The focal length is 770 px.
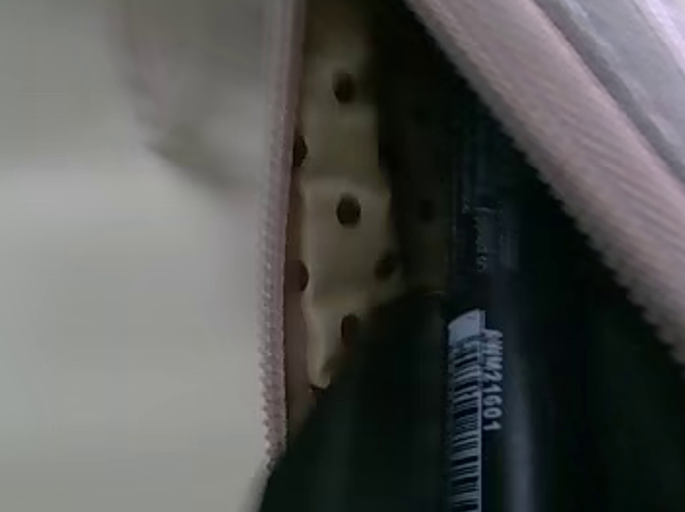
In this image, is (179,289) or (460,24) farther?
(179,289)

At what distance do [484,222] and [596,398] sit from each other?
0.93 inches

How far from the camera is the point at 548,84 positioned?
0.064 m

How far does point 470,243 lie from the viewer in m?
0.083

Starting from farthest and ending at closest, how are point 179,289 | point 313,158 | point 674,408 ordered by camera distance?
point 179,289 → point 313,158 → point 674,408

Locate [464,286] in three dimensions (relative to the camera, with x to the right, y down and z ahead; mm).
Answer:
(13, 3, 82)

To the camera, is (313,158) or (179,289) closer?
(313,158)

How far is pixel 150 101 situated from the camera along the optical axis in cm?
14.6

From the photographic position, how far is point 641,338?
67mm

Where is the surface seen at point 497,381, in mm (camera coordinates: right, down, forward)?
(15, 12, 73)

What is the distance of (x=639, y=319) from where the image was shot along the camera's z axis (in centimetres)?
6.8

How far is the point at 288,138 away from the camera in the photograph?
0.303 feet

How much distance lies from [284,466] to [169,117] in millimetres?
96

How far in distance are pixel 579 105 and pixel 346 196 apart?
37 mm

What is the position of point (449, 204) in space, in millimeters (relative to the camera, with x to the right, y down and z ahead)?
(13, -6, 91)

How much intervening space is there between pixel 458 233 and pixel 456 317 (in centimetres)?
1.0

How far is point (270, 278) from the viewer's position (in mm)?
96

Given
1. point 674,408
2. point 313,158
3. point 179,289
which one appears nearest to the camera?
point 674,408

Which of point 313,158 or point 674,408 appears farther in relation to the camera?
point 313,158

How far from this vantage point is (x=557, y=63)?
6.4cm

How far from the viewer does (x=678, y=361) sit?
2.50 inches

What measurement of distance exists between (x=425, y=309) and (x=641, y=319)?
2.4cm
